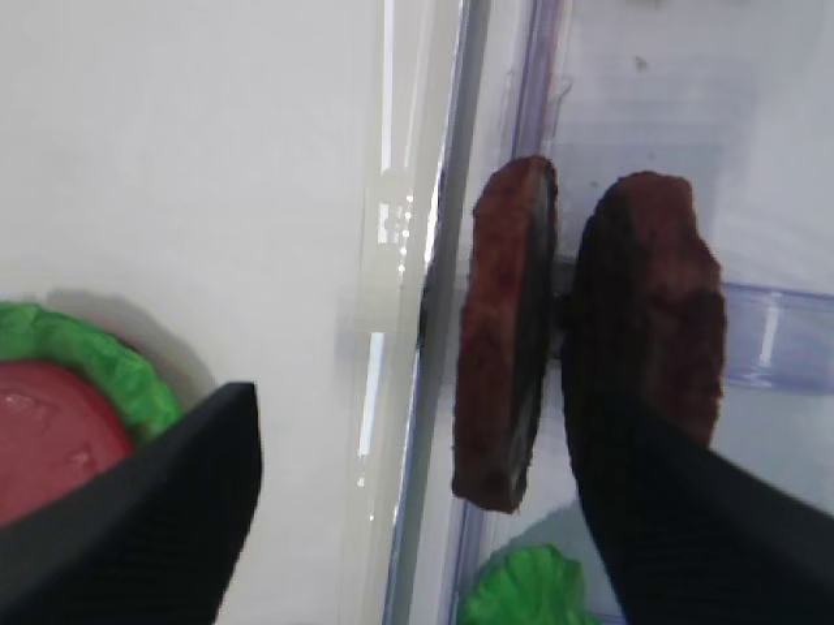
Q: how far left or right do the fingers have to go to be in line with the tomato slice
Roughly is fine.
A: left by 0.11 m
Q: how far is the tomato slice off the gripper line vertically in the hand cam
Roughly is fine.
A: down by 0.04 m
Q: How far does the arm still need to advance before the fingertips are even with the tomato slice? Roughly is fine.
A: 0.06 m
